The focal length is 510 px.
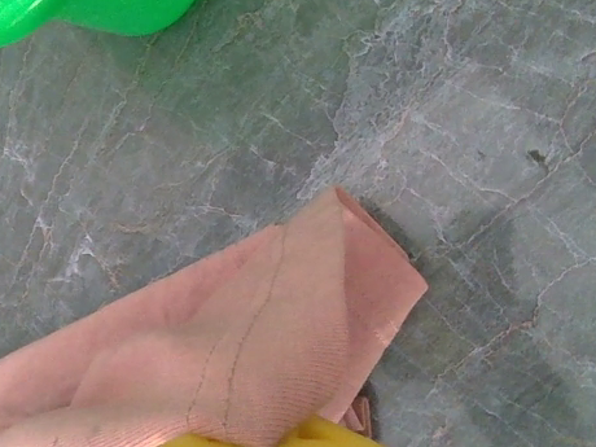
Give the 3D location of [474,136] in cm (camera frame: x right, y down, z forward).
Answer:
(6.4, -3.2, 18.9)

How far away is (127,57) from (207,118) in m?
0.054

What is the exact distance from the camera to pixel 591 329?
176 mm

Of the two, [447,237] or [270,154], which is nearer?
[447,237]

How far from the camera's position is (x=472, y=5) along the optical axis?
191 millimetres

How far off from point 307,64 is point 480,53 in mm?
66

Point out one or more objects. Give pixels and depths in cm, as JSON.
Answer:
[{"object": "table", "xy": [499, 131], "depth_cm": 18.7}]

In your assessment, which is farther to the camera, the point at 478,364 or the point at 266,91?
the point at 266,91

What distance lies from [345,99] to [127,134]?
0.343ft

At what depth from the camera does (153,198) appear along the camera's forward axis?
0.759 feet

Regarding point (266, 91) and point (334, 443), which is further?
point (266, 91)

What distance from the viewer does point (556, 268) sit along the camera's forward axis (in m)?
0.179

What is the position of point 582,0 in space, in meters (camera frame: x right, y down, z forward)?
(0.097, -0.076, 0.180)

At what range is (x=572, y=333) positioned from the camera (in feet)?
0.582

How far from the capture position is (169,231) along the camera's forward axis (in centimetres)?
22.9

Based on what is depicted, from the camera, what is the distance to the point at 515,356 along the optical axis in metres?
0.183

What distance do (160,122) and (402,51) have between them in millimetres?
110

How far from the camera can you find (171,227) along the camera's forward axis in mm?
228
